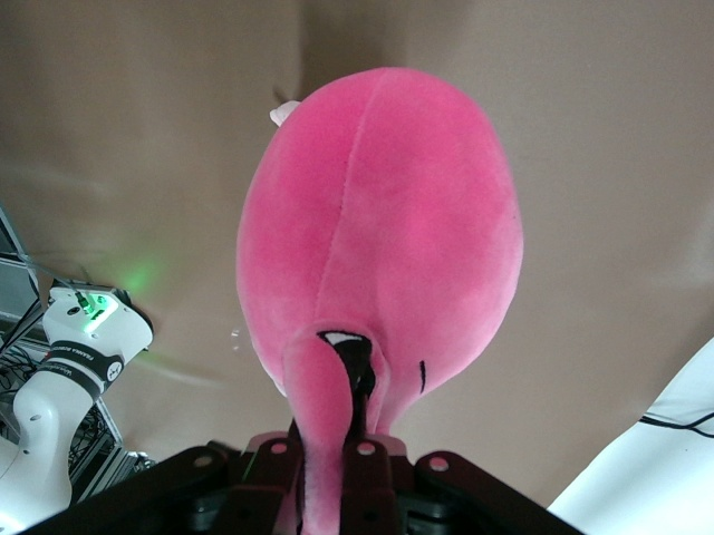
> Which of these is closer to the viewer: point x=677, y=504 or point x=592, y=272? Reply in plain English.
The closer one is point x=592, y=272.
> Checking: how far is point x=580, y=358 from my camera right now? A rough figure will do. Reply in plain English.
The depth is 67 cm.
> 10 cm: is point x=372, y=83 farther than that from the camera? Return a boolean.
true
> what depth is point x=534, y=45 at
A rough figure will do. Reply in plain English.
About 43 cm.
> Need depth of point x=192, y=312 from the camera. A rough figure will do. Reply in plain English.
Point x=192, y=312 sits about 82 cm away.
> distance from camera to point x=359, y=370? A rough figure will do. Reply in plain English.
About 13 cm from the camera.
